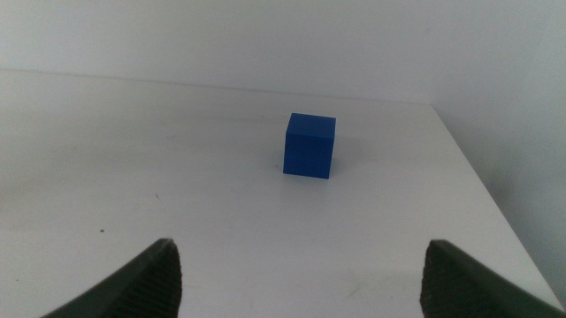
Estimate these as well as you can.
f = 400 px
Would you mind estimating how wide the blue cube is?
5.0 centimetres
